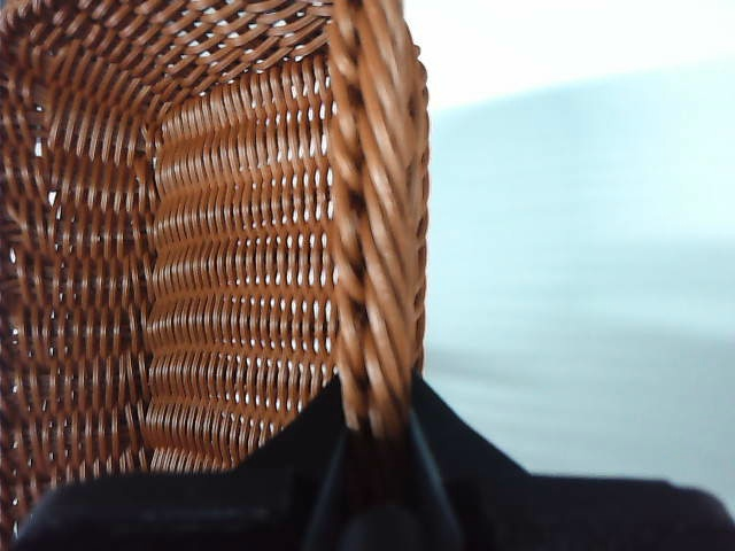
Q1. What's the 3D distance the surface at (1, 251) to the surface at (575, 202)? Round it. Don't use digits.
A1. twenty-eight centimetres

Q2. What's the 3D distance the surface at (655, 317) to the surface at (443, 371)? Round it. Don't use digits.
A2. eleven centimetres

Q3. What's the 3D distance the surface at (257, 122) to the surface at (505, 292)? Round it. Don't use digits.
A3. seventeen centimetres

